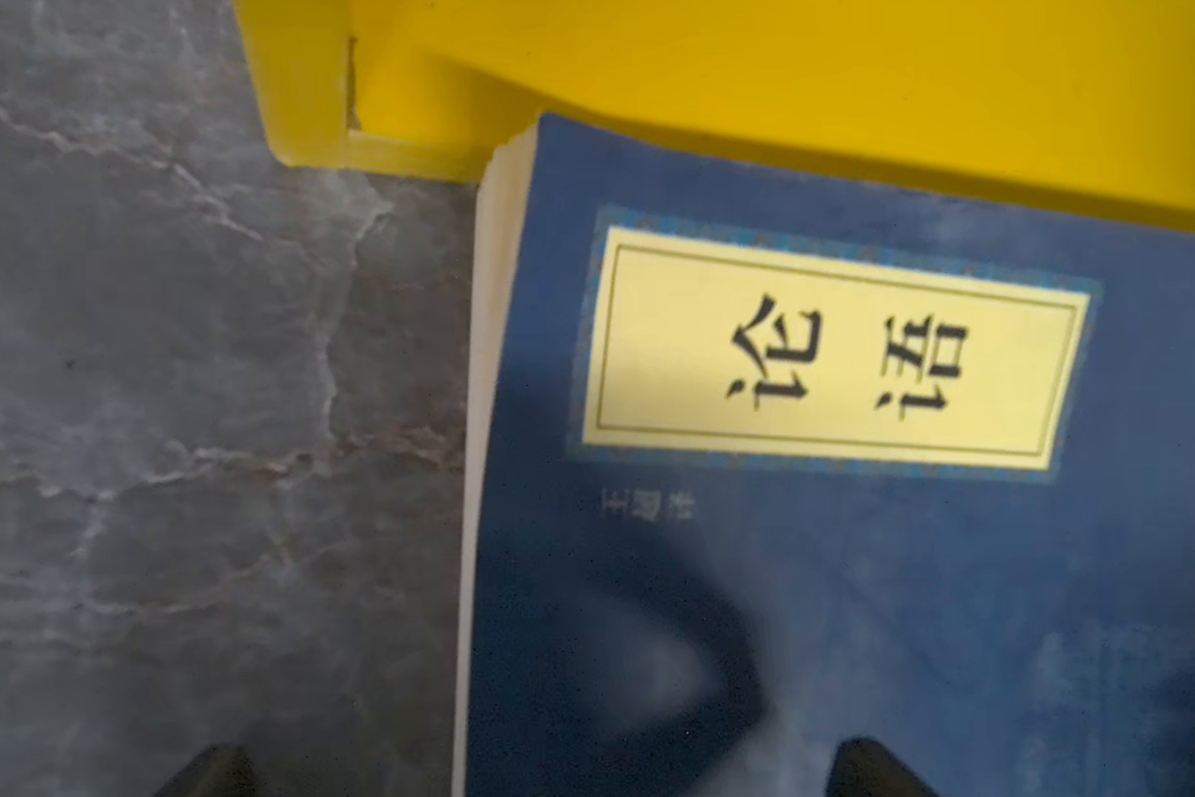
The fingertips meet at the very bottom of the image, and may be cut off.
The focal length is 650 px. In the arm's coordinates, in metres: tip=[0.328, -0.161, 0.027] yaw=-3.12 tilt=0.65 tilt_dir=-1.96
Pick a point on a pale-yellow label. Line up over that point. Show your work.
Pale-yellow label: at (755, 352)
Spot straight below the gripper: (524, 783)
Gap right in the picture ≈ 0.033 m
Gap up in the picture ≈ 0.059 m
Picture right, in the arm's axes = (cos(yaw), sin(yaw)) = (cos(-3.12), sin(-3.12)) = (-1.000, -0.022)
Picture up, in the arm's axes = (-sin(yaw), cos(yaw)) = (0.022, -1.000)
Move = gap right × picture right + gap up × picture up = 0.033 × (-1.000, -0.022) + 0.059 × (0.022, -1.000) = (-0.032, -0.060) m
Goal = tip + move = (0.328, -0.161) + (-0.032, -0.060) = (0.296, -0.221) m
Distance to move = √((-0.032)² + (-0.060)²) = 0.068 m
Lined up to begin with (within 0.02 m)? 0.068 ≥ 0.02, so no
